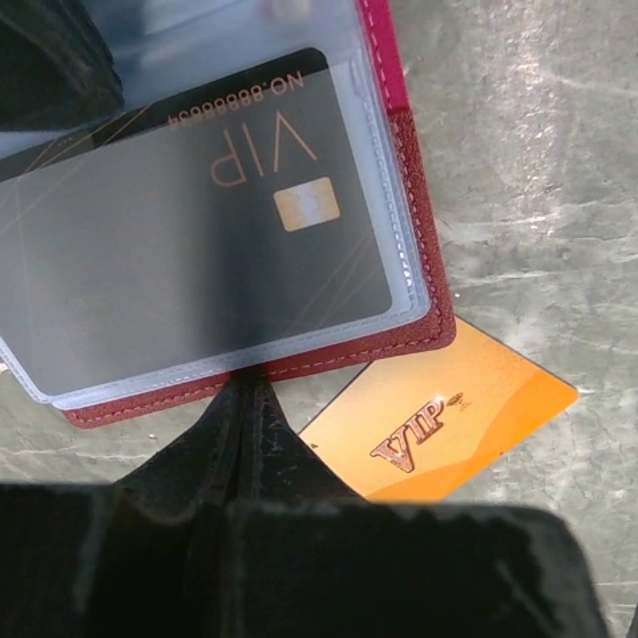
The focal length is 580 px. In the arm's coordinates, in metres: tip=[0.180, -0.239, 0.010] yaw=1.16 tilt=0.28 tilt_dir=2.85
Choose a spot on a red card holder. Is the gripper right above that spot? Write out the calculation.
Red card holder: pixel (423, 335)
Spot straight below the gripper: (252, 381)
Gap right in the image ≈ 0.041 m
Gap up in the image ≈ 0.021 m
Image right, in the arm's axes = (cos(yaw), sin(yaw)) = (cos(1.16), sin(1.16)) = (0.399, 0.917)
Image up, in the arm's axes = (-sin(yaw), cos(yaw)) = (-0.917, 0.399)
Move = gap right × image right + gap up × image up = 0.041 × (0.399, 0.917) + 0.021 × (-0.917, 0.399) = (-0.003, 0.046) m
Target = tip + move = (0.180, -0.239) + (-0.003, 0.046) = (0.177, -0.193) m
Distance to move = √((-0.003)² + 0.046²) = 0.046 m
Lined up (within 0.02 m)? 0.046 ≥ 0.02, so no
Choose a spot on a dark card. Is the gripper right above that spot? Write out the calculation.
Dark card: pixel (161, 245)
Spot straight below the gripper: (252, 381)
Gap right in the image ≈ -0.016 m
Gap up in the image ≈ 0.047 m
Image right, in the arm's axes = (cos(yaw), sin(yaw)) = (cos(1.16), sin(1.16)) = (0.399, 0.917)
Image up, in the arm's axes = (-sin(yaw), cos(yaw)) = (-0.917, 0.399)
Move = gap right × image right + gap up × image up = -0.016 × (0.399, 0.917) + 0.047 × (-0.917, 0.399) = (-0.049, 0.004) m
Target = tip + move = (0.180, -0.239) + (-0.049, 0.004) = (0.131, -0.235) m
Distance to move = √((-0.049)² + 0.004²) = 0.049 m
Lined up (within 0.02 m)? 0.049 ≥ 0.02, so no
